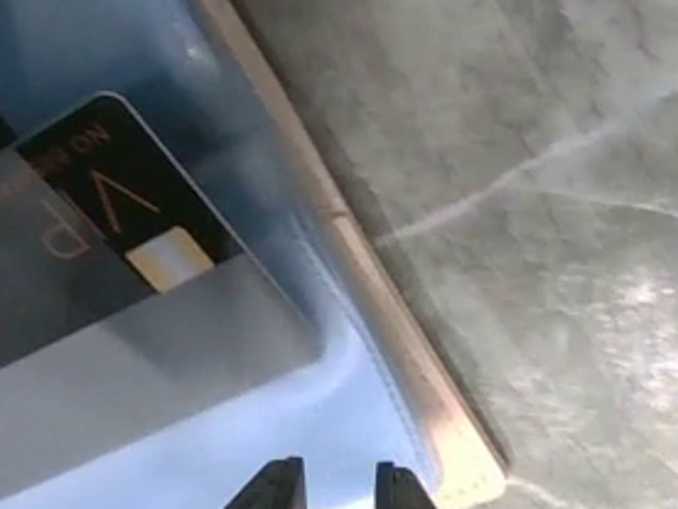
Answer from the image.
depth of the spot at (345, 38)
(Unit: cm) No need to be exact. 16
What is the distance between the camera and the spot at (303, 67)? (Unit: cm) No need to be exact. 16
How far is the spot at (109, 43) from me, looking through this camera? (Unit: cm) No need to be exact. 17
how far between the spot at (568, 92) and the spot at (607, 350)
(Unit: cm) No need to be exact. 4
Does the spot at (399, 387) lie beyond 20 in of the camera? No.
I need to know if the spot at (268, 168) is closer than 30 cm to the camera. Yes.
